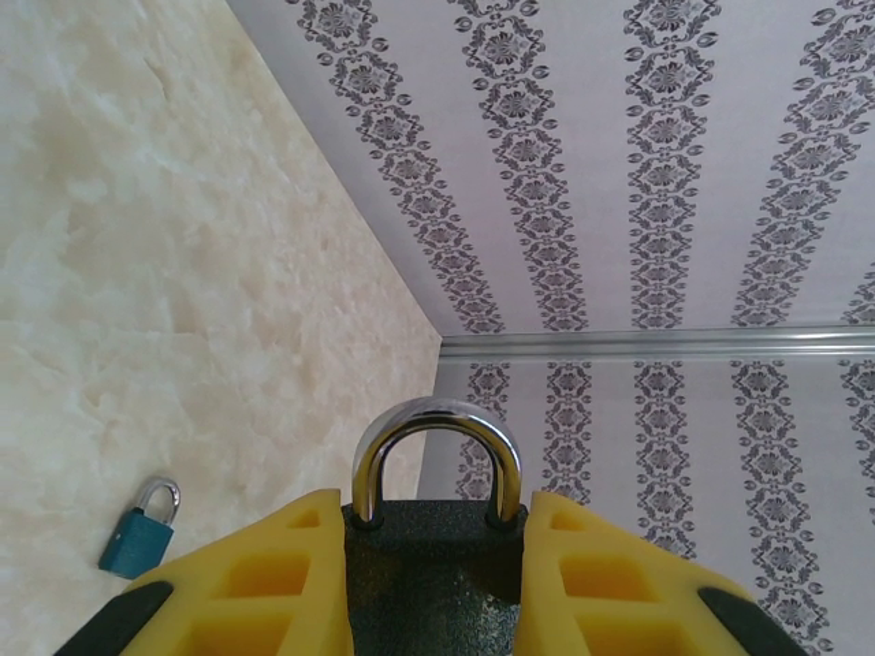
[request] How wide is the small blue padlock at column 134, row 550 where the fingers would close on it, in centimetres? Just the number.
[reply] 3
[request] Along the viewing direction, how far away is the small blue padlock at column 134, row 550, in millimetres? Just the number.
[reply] 325
